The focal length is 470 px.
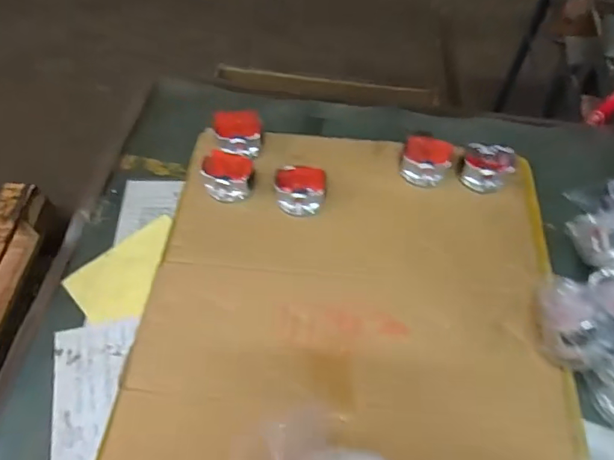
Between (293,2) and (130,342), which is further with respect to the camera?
(293,2)

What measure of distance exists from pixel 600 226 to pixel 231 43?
191.3 cm

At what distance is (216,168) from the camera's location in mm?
666

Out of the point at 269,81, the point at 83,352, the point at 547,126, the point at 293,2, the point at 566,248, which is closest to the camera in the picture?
the point at 83,352

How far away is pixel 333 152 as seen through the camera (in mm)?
734

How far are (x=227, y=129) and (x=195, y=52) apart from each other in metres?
1.61

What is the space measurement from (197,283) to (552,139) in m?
0.59

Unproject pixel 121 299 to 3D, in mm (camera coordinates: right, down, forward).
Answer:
(-233, 87, 595)

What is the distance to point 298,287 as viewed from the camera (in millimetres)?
607

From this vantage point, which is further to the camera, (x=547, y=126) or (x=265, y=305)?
(x=547, y=126)

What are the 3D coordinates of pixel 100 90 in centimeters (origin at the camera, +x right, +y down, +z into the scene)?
(-91.5, -61.8, 210.6)

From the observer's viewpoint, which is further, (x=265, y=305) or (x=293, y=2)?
(x=293, y=2)

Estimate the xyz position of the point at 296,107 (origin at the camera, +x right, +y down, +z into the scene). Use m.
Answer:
(-0.017, -0.202, 0.783)

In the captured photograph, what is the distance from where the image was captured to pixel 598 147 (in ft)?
2.43

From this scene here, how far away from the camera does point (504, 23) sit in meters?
2.00

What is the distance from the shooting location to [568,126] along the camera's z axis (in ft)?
2.50

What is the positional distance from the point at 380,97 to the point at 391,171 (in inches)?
20.53

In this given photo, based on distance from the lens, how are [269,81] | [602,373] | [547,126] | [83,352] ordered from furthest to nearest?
[269,81], [547,126], [83,352], [602,373]

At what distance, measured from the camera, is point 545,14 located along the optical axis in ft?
4.03

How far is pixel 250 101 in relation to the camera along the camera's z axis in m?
0.77

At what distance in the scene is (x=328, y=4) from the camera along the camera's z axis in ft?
6.74

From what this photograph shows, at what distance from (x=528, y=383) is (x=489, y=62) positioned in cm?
181.0

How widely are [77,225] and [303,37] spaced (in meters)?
1.71
